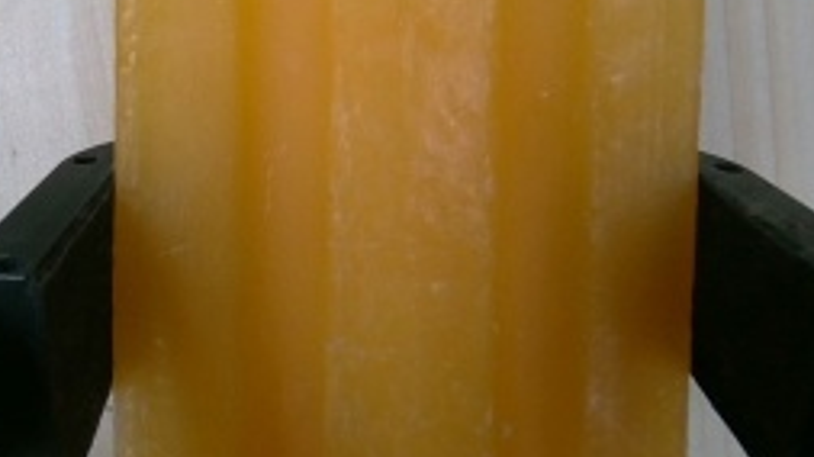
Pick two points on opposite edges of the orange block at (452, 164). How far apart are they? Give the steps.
True size ≈ 6.3 cm
Endpoints: (117, 164), (696, 164)
Size in pixels = 696 - 117 = 579 px
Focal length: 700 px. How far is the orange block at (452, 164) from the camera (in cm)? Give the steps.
Distance from the camera = focal length × true size / size in pixels = 700 × 6.3 / 579 = 7.6 cm
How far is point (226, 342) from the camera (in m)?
0.076
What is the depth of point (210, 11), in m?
0.075
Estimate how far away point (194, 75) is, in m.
0.075
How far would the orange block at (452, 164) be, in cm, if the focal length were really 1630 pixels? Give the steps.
Distance from the camera = focal length × true size / size in pixels = 1630 × 6.3 / 579 = 17.7 cm
